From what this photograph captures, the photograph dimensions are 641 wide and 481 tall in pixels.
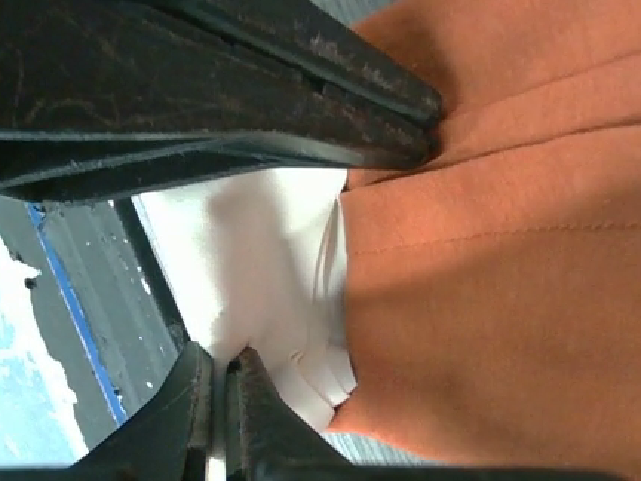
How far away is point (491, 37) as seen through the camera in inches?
4.58

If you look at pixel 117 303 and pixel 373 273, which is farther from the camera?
pixel 117 303

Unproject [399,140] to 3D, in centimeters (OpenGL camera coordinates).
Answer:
(1.3, 1.7, -11.7)

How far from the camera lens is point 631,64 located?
10.3cm

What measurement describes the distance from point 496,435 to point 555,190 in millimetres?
47

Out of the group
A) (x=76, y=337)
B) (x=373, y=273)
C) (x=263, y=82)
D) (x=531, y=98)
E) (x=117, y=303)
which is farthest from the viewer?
(x=76, y=337)

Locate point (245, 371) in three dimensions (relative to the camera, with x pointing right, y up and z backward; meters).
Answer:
(-0.014, -0.025, -0.118)

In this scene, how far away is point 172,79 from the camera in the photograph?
8.3 centimetres

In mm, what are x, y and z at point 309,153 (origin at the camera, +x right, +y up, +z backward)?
(-2, 15, -115)

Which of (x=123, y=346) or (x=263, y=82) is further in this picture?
(x=123, y=346)

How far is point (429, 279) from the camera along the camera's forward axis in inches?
5.14

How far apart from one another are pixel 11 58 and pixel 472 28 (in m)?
0.081

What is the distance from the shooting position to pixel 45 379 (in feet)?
0.985

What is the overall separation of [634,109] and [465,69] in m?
0.029

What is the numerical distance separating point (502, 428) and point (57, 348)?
21.9cm

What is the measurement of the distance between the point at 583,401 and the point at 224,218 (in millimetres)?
76

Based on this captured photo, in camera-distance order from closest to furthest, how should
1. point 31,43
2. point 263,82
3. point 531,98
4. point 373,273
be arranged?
point 31,43 < point 263,82 < point 531,98 < point 373,273

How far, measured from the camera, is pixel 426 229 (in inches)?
5.06

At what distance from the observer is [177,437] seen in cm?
8.5

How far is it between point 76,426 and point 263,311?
193mm

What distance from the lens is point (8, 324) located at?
31.7 centimetres

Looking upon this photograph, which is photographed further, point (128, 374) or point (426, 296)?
point (128, 374)

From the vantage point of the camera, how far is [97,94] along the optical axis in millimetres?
75
